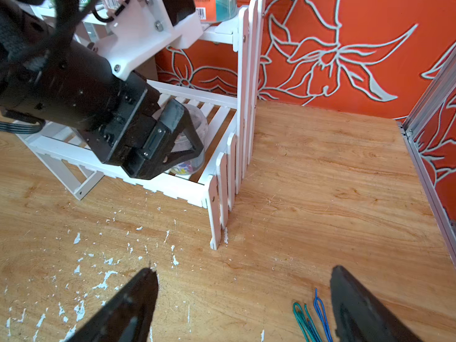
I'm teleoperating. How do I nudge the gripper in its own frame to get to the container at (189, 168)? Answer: Left: 0.071 m; down: 0.044 m; forward: 0.177 m
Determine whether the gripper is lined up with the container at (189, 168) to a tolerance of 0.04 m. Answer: No
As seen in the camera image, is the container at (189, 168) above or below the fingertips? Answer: Above
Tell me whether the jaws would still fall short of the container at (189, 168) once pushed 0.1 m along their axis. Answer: Yes
